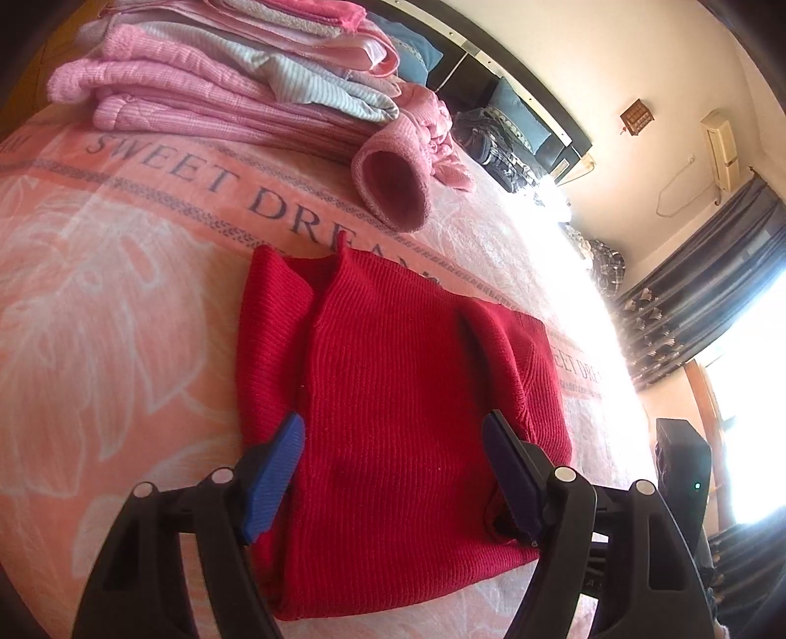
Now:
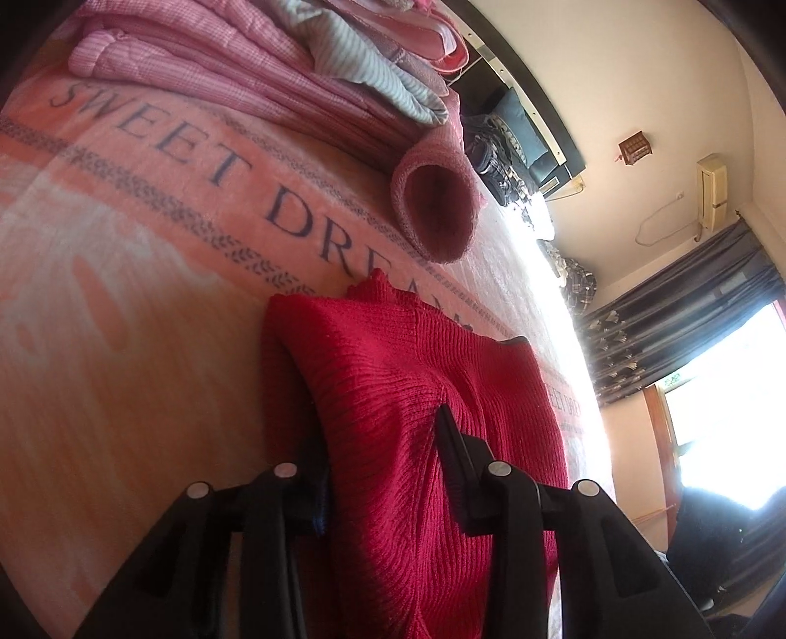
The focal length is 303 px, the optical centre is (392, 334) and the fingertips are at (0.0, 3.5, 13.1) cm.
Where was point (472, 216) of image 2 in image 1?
[421, 186]
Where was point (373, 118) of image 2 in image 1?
[334, 126]
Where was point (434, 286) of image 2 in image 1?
[401, 250]
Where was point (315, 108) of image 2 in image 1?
[287, 128]
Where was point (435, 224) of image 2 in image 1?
[397, 200]
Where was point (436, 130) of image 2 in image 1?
[389, 125]
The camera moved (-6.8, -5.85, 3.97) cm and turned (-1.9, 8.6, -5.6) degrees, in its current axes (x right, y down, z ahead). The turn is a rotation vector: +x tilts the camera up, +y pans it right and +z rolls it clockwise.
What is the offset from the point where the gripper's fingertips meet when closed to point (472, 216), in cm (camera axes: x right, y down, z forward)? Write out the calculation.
Match in image 1: (421, 186)
Lens distortion: small
Without the rotation = (421, 186) rotated by (1.9, -8.6, 5.6) degrees = (391, 176)
Disparity in x = 391 − 472 = -81 px
Pixels from centre = 391 − 392 = -1 px
Depth = (focal length × move right − pixels from centre × move ahead) ÷ disparity = (303 × (-6.8) − (-1) × 3.97) ÷ (-81) = (-2060.4 − (-3.97)) ÷ (-81) = -2056.43 ÷ (-81) = 25.4 cm
Right of the camera ≈ 7.3 cm
Down from the camera ≈ -10.8 cm
From the fingertips = (right, down, depth) − fingertips = (7.3, -10.8, 25.4) − (0.0, 3.5, 13.1) = (7.3, -14.3, 12.3) cm
Between the fingers? no
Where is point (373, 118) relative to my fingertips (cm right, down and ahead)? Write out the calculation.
Match in image 1: (334, 126)
Lens distortion: too large to triangulate
Depth ≈ 23.2 cm
Right of the camera ≈ -1.8 cm
Down from the camera ≈ -20.4 cm
From the fingertips = (right, down, depth) − fingertips = (-1.8, -20.4, 23.2) − (0.0, 3.5, 13.1) = (-1.8, -23.9, 10.1) cm
Between the fingers? no
